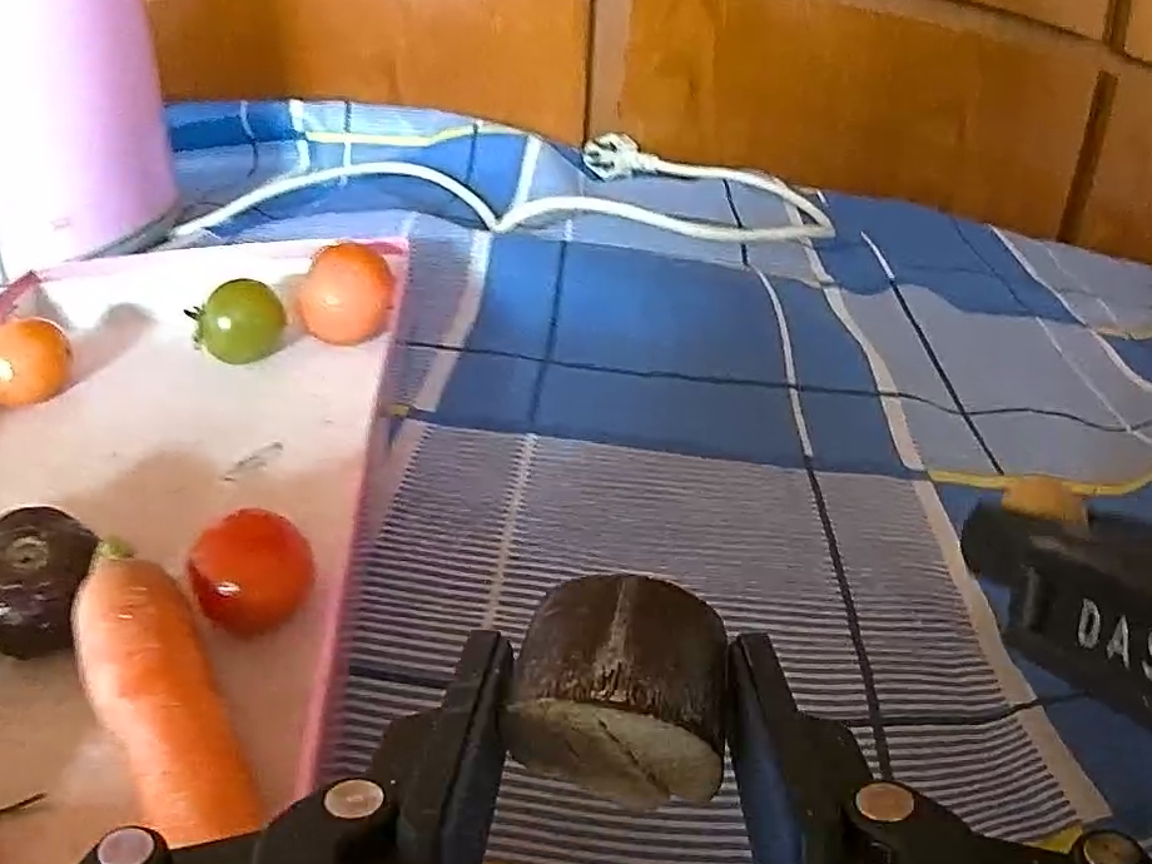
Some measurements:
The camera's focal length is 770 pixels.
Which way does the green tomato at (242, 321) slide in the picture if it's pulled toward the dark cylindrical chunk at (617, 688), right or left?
right
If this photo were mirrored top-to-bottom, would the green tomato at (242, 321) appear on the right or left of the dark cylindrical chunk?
left
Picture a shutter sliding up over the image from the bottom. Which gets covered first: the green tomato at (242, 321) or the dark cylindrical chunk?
the dark cylindrical chunk
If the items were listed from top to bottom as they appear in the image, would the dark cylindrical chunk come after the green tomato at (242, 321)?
yes
